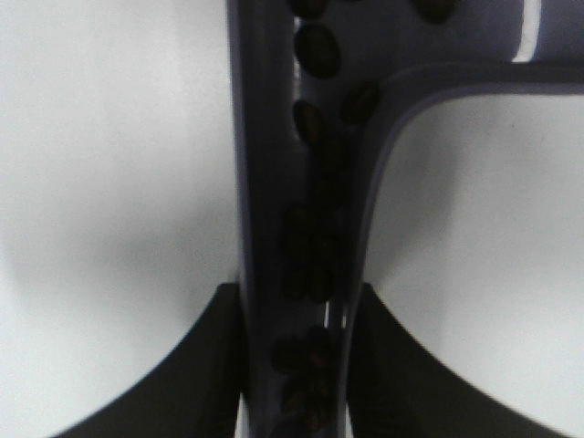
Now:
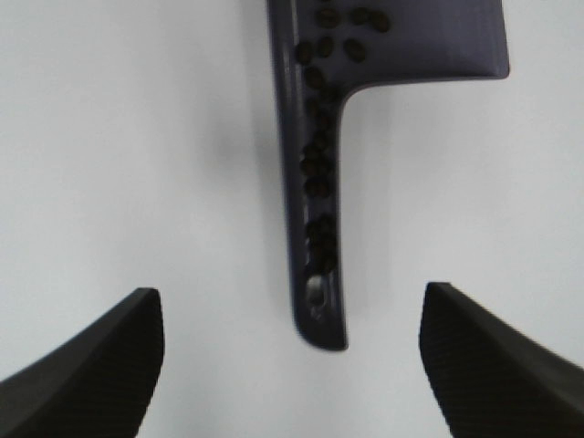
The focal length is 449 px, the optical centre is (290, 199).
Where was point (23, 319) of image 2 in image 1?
out of view
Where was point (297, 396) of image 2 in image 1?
out of view
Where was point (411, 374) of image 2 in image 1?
out of view
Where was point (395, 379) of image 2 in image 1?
out of view
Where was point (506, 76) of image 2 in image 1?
out of view
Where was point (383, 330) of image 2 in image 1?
out of view
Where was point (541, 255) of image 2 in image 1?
out of view
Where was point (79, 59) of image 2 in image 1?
out of view
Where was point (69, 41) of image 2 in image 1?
out of view
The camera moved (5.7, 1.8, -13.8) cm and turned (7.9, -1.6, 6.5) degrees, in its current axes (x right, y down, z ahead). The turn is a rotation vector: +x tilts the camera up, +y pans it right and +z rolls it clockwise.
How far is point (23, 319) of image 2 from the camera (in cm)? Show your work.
Same point in image 1: out of view, so can't triangulate
Depth by eye ≈ 28.5 cm
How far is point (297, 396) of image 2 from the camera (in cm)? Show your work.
Same point in image 1: out of view, so can't triangulate
Depth by eye ≈ 30.5 cm
